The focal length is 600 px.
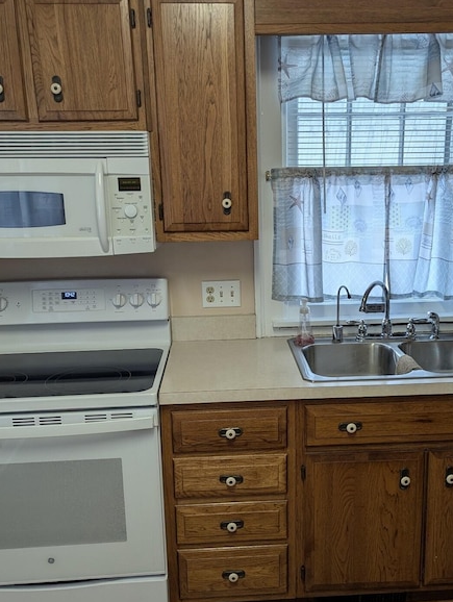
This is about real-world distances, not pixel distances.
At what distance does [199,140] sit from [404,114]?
0.85 metres

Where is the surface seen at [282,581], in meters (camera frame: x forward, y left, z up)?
(2.06, -0.20, -0.98)

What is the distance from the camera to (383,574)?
2.05m

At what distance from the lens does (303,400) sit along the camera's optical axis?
1.93 metres

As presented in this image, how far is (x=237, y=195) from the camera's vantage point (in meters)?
2.07

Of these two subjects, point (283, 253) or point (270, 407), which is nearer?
point (270, 407)

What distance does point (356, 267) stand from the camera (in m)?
2.41

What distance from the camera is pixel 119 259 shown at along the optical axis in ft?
7.86

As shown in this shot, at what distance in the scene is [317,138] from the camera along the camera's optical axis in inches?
91.7

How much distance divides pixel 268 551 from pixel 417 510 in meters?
0.53

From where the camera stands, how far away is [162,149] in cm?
203

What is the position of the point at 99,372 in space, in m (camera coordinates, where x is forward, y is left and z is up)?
(2.11, 0.44, -0.25)

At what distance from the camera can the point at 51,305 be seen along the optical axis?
7.69 feet

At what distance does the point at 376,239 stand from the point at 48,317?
132 cm

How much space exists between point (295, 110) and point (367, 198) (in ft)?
1.44

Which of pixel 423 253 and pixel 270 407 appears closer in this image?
pixel 270 407

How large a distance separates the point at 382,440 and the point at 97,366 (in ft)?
3.39

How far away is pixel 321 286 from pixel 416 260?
405mm

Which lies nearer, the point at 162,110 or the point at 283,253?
the point at 162,110

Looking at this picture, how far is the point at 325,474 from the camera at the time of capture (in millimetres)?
1973

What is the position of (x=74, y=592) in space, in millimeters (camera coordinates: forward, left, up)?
(1974, 497, -955)
